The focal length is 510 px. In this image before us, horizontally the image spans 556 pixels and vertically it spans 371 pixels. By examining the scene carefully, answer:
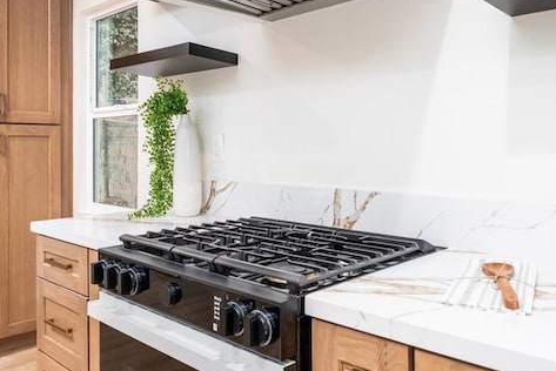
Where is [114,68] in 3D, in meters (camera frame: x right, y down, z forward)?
(-0.73, -0.52, 2.24)

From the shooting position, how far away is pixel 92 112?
3117 mm

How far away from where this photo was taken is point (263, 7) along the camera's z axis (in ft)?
5.92

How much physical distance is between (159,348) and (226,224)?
581 mm

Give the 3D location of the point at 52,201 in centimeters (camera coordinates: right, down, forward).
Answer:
(-137, 10, 310)

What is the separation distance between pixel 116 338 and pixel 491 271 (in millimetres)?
1023

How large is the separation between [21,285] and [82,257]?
61.7 inches

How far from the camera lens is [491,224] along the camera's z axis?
1.37 m

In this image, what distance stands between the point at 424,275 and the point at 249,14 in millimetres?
1171

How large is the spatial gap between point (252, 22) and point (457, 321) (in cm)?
147

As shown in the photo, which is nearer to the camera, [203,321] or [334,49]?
[203,321]

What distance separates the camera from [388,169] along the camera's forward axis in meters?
1.59

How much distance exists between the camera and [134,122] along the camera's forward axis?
2.86m

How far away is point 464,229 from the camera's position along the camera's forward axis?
1420mm

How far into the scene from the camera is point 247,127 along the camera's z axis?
2.04 meters

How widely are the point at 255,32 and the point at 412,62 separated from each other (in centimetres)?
72

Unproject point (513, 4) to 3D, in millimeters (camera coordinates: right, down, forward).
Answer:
(561, -434, 1206)

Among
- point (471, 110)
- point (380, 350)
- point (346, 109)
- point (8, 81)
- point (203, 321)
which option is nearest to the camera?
point (380, 350)

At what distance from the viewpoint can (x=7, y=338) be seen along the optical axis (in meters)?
2.97

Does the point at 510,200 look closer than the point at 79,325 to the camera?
Yes

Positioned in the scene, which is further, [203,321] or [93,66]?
[93,66]

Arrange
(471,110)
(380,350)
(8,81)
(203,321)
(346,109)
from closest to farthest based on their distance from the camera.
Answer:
(380,350)
(203,321)
(471,110)
(346,109)
(8,81)

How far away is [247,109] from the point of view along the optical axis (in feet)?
6.69
